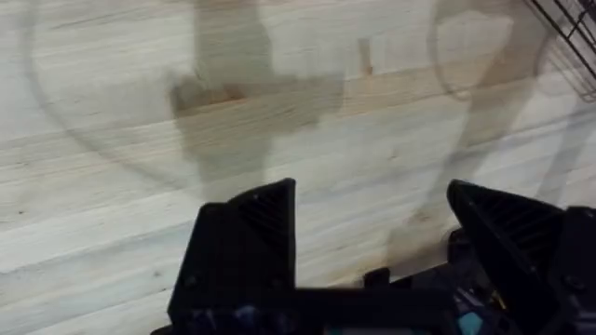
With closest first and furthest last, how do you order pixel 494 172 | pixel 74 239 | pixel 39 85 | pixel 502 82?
pixel 39 85 → pixel 74 239 → pixel 502 82 → pixel 494 172

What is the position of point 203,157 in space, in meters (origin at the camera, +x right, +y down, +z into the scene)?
(-0.107, -0.015, 0.396)

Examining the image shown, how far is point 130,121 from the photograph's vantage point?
1.165 ft

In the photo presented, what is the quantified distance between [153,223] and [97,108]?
0.476 ft

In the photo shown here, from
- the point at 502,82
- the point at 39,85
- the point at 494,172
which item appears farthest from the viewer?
the point at 494,172

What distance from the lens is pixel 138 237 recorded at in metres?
0.406

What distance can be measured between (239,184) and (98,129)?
0.164 metres

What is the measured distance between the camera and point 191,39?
345mm

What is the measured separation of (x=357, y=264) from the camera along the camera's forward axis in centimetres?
54.7

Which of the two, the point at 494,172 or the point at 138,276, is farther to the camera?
the point at 494,172

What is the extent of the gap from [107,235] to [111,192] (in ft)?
0.184

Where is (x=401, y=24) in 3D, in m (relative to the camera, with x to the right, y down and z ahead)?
(0.130, -0.179, 0.414)

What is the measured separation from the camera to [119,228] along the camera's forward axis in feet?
1.294

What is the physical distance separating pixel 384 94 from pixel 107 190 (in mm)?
352

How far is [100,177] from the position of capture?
0.366 m

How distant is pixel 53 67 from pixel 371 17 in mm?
335

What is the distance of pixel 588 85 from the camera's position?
564 millimetres

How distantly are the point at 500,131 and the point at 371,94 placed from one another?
0.832ft

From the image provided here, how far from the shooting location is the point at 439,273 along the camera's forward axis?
610mm

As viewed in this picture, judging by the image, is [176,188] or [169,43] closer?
[169,43]

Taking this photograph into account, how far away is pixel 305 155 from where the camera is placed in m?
0.439

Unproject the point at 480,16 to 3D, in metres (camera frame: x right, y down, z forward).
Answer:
(0.245, -0.204, 0.446)

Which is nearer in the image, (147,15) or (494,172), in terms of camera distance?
(147,15)
